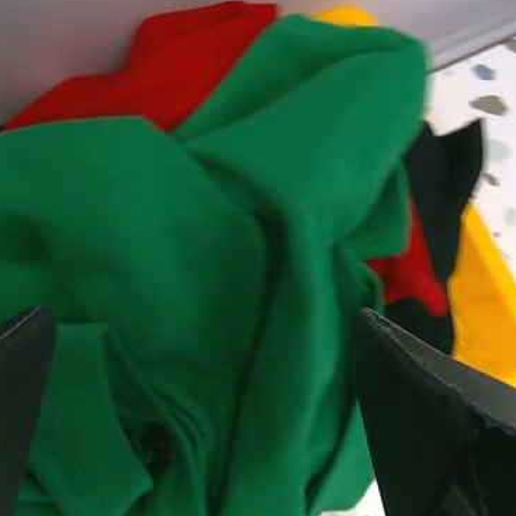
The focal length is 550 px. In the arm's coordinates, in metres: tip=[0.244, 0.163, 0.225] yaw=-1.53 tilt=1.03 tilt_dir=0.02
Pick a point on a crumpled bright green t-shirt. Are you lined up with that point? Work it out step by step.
Crumpled bright green t-shirt: at (123, 269)
Spot straight below the gripper: (200, 324)
Error right in the image ≈ -0.025 m
Error up in the image ≈ 0.017 m
Image right, in the arm's axes = (cos(yaw), sin(yaw)) = (cos(-1.53), sin(-1.53)) = (0.041, -0.999)
Image up, in the arm's axes = (-sin(yaw), cos(yaw)) = (0.999, 0.041)
Move = error right · image right + error up · image up = -0.025 · (0.041, -0.999) + 0.017 · (0.999, 0.041) = (0.016, 0.026) m
Goal = tip + move = (0.244, 0.163) + (0.016, 0.026) = (0.260, 0.189) m
Distance to move = √(0.016² + 0.026²) = 0.031 m
Lined up (within 0.02 m)? 0.031 ≥ 0.02, so no
